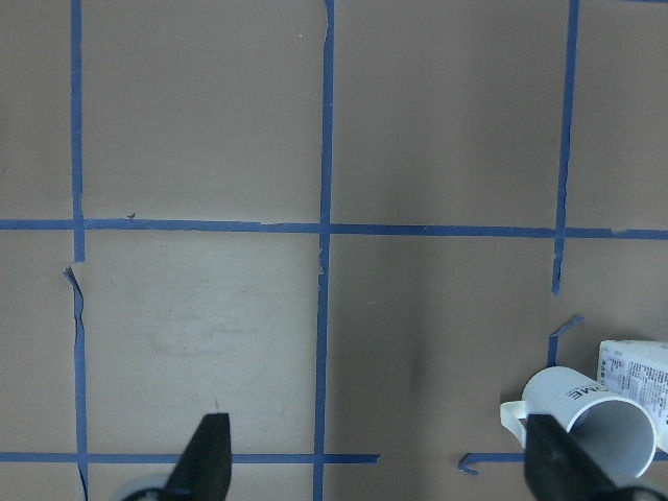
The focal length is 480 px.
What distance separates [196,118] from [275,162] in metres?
0.086

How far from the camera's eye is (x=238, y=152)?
0.472m

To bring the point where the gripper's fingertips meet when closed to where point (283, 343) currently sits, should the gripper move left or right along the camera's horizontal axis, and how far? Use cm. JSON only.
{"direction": "left", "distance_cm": 6.6}

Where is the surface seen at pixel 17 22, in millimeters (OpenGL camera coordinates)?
(-301, 217, -452)

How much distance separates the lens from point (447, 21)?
0.471 metres

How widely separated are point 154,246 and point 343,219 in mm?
188

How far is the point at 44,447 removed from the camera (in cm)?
48.6

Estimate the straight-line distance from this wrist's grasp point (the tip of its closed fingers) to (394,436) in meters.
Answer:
0.369

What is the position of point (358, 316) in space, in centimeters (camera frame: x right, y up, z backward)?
(2.2, -6.5, -49.0)

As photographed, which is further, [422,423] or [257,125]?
[422,423]

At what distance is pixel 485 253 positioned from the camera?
490 millimetres

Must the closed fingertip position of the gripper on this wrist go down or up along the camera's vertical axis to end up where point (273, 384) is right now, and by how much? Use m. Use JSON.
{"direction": "down", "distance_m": 0.077}

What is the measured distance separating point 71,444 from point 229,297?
0.218 m

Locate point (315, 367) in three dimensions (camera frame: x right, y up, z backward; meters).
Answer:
(-0.021, -0.117, -0.492)

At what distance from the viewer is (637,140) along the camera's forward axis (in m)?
0.488

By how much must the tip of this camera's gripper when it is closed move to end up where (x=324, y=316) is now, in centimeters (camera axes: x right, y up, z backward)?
(-2.5, -0.7, -32.8)

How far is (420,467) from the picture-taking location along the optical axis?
1.657ft

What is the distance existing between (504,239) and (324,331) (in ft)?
0.673

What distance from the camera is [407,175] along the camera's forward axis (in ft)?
1.578

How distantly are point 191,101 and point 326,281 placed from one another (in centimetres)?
21.8

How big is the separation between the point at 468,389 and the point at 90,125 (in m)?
0.458

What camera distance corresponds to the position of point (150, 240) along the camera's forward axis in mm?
475

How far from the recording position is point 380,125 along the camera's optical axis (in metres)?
0.476
